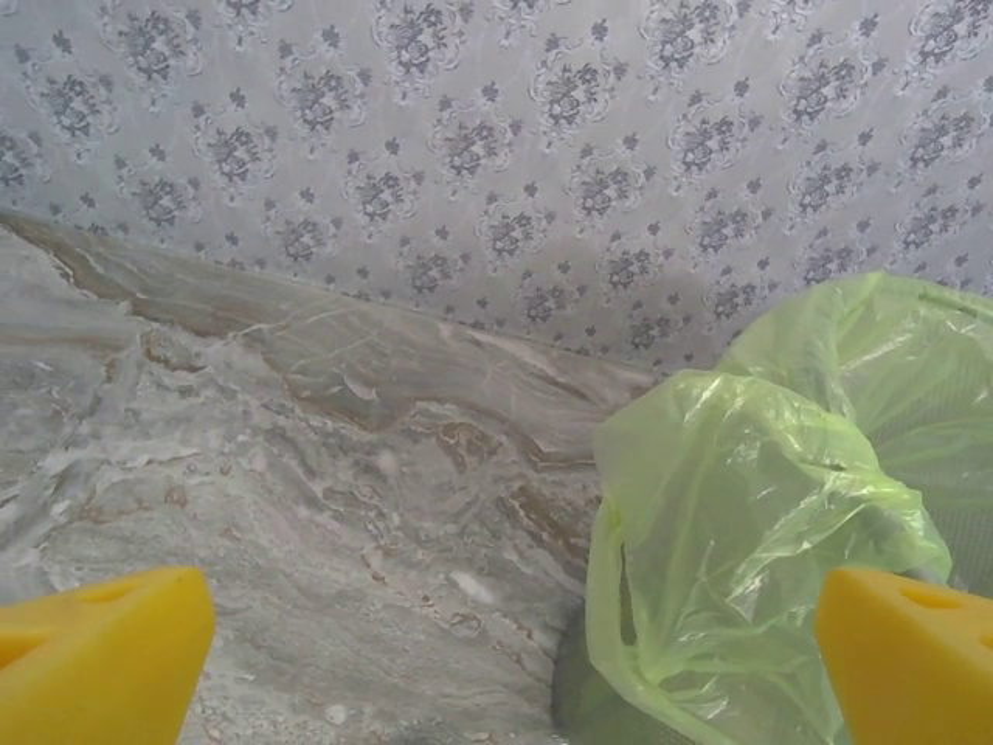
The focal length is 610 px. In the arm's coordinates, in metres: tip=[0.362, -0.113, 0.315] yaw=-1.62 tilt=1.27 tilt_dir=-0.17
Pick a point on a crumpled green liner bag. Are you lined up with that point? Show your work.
Crumpled green liner bag: at (745, 512)
Where the gripper would land, going straight down: below the picture
Gap right in the picture ≈ 0.081 m
Gap up in the picture ≈ 0.053 m
Picture right, in the arm's axes = (cos(yaw), sin(yaw)) = (cos(-1.62), sin(-1.62)) = (-0.049, -0.999)
Picture up, in the arm's axes = (-sin(yaw), cos(yaw)) = (0.999, -0.049)
Move = gap right × picture right + gap up × picture up = 0.081 × (-0.049, -0.999) + 0.053 × (0.999, -0.049) = (0.049, -0.084) m
New position = tip + move = (0.362, -0.113) + (0.049, -0.084) = (0.411, -0.197) m
Distance to move = √(0.049² + (-0.084)²) = 0.097 m
Lined up (within 0.02 m)? 0.097 ≥ 0.02, so no
